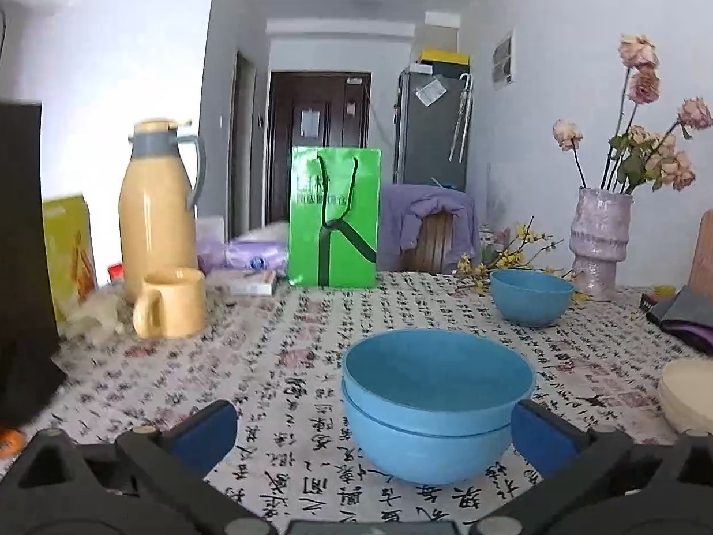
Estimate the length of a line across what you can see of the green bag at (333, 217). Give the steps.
Actual size ≈ 16.5 cm
Edge pixels: (289, 215), (377, 219)
Size in the image = √((377 − 289)² + (219 − 215)²) = 88 px
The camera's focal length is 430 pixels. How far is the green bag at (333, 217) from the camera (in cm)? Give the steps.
Distance = focal length × actual size ÷ size in the image = 430 × 16.5 ÷ 88 = 80.6 cm
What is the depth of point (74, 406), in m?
0.351
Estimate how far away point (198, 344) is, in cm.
52.7
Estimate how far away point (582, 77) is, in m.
1.424
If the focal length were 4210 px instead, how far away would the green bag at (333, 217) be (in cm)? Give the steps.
Distance = focal length × actual size ÷ size in the image = 4210 × 16.5 ÷ 88 = 789.4 cm
